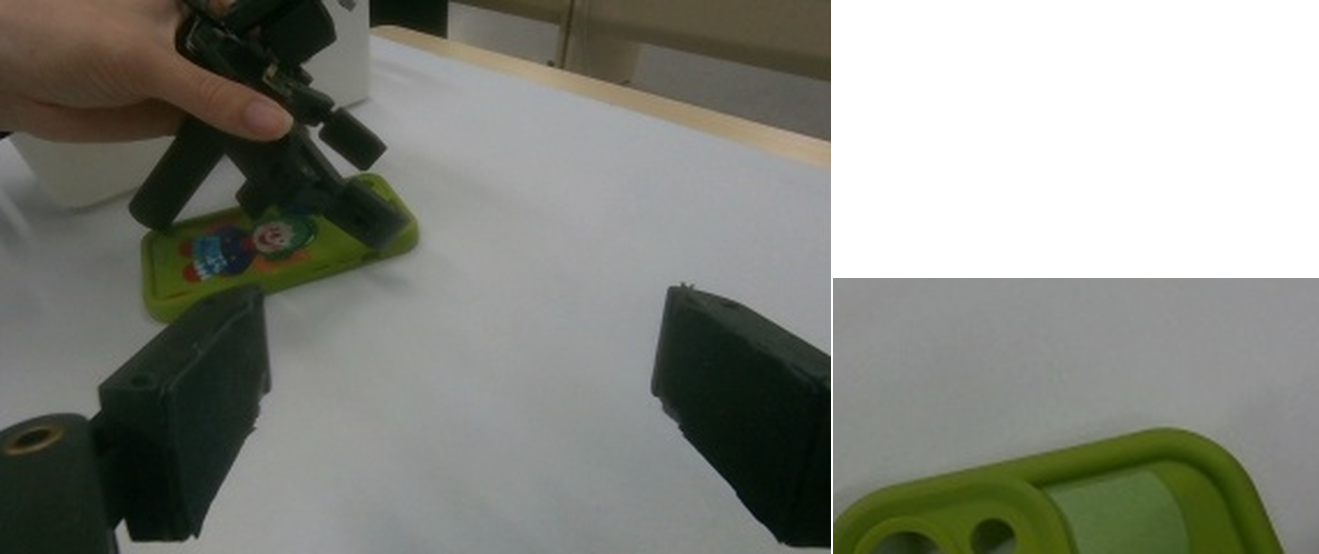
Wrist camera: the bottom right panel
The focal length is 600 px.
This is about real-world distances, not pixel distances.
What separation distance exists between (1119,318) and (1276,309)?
3.8 centimetres

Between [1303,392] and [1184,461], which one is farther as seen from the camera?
[1303,392]

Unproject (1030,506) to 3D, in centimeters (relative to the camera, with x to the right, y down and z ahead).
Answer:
(-0.8, 1.5, 10.2)

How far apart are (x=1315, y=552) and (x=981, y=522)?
0.066 meters

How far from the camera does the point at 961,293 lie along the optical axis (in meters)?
0.133

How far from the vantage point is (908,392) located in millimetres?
121

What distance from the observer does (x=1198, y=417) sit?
0.130 metres

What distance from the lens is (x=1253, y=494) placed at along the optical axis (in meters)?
0.109

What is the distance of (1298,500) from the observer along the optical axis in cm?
12.5

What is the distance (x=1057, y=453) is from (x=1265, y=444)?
0.048 metres

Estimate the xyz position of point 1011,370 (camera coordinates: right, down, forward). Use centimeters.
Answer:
(-1.4, -1.0, 12.7)

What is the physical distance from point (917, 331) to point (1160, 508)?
0.207ft

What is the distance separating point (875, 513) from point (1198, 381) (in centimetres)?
7.4

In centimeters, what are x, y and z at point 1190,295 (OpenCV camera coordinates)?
(2.6, -2.8, 14.3)

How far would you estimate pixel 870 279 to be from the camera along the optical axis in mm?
131

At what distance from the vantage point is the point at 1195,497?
0.109 metres

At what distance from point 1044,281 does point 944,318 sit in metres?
0.025

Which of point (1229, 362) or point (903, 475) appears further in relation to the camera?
point (1229, 362)

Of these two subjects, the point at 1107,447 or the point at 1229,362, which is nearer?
the point at 1107,447

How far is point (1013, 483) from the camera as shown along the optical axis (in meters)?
0.102

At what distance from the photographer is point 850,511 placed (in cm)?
9.6
